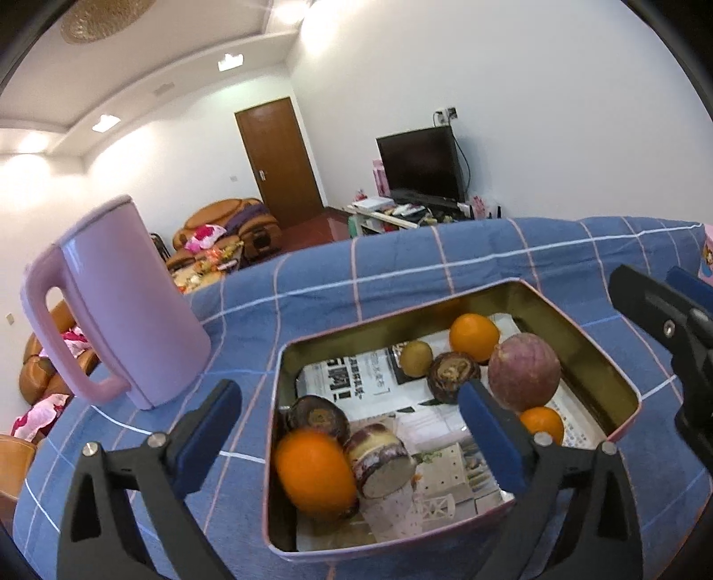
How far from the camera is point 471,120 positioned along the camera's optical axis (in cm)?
109.6

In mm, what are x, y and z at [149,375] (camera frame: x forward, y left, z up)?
(225, 211, -74)

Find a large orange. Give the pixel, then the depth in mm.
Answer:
[314,472], 106 mm

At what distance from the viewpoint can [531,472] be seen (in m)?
0.052

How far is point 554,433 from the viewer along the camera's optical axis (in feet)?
0.328

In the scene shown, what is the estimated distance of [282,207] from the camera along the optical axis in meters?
3.919

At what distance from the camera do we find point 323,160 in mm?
3442

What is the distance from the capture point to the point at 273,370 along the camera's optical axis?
0.244 metres

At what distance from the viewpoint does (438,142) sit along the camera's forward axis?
1.239m

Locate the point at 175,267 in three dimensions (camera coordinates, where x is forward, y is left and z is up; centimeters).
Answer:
(264.0, 196.9, 43.3)

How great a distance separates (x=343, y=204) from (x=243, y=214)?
132.2cm

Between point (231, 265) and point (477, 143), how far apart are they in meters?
1.682

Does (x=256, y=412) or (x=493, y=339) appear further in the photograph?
(x=256, y=412)

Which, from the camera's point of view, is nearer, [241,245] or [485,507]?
[485,507]

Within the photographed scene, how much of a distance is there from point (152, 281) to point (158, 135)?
433.8 cm

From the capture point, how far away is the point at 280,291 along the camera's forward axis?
291 mm

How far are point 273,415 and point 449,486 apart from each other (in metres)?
0.109

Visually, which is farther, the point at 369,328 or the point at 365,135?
the point at 365,135
